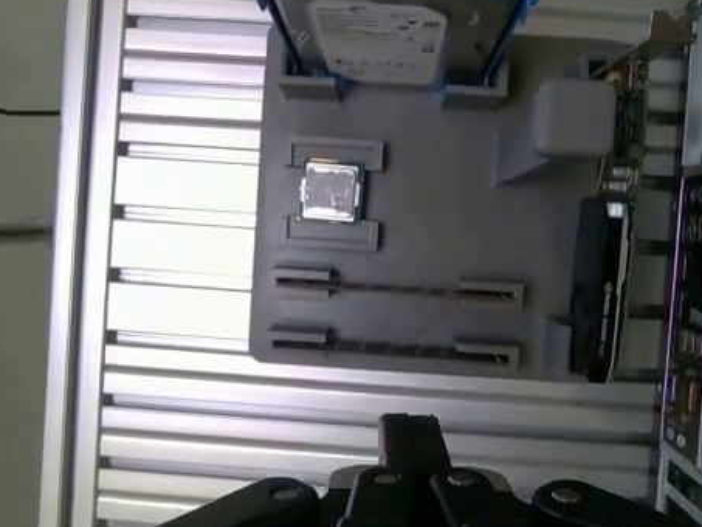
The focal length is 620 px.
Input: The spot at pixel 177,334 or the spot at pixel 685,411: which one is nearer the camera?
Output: spot at pixel 685,411
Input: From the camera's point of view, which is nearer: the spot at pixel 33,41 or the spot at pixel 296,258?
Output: spot at pixel 296,258
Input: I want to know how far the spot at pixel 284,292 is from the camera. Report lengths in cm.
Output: 36.6
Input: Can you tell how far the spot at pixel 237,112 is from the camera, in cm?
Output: 37.6
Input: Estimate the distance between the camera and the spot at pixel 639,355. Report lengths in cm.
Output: 37.1
